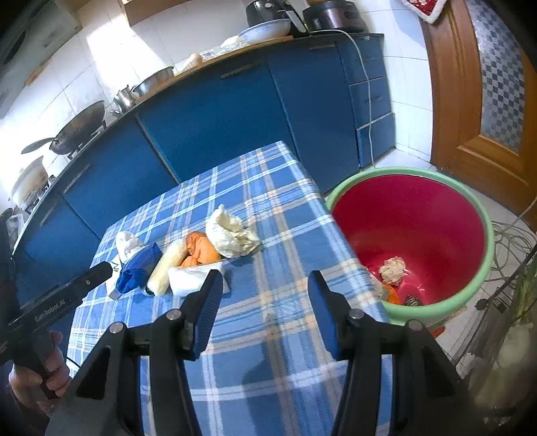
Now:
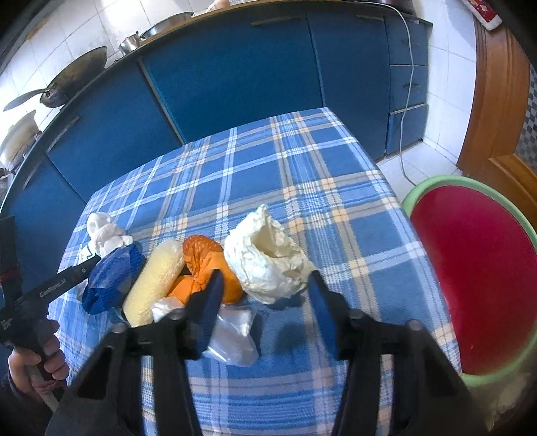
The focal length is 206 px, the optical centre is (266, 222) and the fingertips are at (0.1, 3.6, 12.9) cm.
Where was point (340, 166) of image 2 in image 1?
[282, 181]
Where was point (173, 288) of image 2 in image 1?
[181, 263]
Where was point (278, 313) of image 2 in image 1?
[240, 268]
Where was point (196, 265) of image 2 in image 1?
[193, 247]
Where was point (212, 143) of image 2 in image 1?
[201, 180]
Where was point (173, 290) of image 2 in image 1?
[181, 264]
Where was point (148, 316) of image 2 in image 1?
[165, 282]
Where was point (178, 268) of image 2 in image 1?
[183, 252]
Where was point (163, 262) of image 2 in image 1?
[174, 249]
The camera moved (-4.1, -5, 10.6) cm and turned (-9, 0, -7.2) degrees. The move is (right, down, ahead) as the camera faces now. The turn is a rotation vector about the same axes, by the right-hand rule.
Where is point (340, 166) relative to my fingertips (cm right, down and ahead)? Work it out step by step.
In image 1: (282, 181)
Lens distortion: too large to triangulate
Depth ≈ 19.6 cm
Right of the camera ≈ 7.6 cm
Down from the camera ≈ -5.7 cm
Offset = (right, down, depth) − fingertips = (7.6, -5.7, 19.6) − (0.1, 3.6, 12.9) = (7.5, -9.3, 6.7) cm
Would the fingertips close on that exact spot? no
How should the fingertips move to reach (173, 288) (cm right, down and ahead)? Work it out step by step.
In image 1: (181, 263)
Lens distortion: large, but it mostly cancels out here
With the camera's turn undone = (181, 263) rotated by (9, 0, 7.2) degrees = (180, 219)
Parallax in y = 219 − 288 = -69 px
Pixels from centre = 219 − 222 = -3 px
Depth = (focal length × move down − pixels from centre × move ahead) / parallax = (206 × (-5) − (-3) × 10.6) / (-69) = (-1030 − (-31.8)) / (-69) = -998.2 / (-69) = 14.5 cm
Right of the camera ≈ -7.3 cm
Down from the camera ≈ 5.3 cm
Offset = (right, down, depth) − fingertips = (-7.3, 5.3, 14.5) − (0.1, 3.6, 12.9) = (-7.4, 1.7, 1.6) cm
Would the fingertips close on that exact spot? no
